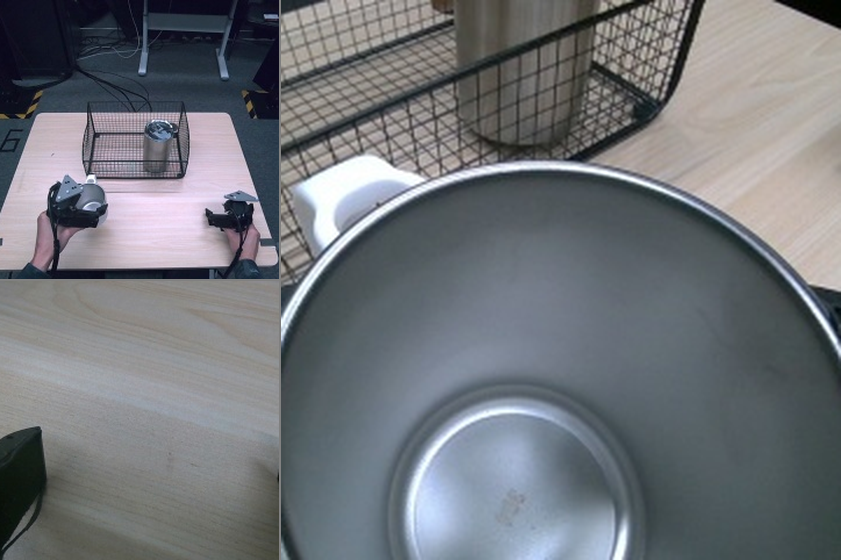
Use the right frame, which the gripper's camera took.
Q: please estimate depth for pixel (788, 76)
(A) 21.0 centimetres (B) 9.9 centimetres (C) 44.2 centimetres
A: (C)
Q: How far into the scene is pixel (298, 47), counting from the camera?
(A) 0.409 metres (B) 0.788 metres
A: (A)
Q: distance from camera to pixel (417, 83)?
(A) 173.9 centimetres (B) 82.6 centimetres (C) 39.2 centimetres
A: (C)
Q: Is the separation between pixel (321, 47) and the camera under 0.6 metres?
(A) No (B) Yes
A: (B)
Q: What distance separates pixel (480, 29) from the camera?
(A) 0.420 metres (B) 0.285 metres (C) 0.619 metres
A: (B)
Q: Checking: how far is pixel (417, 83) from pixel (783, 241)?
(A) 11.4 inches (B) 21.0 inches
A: (A)
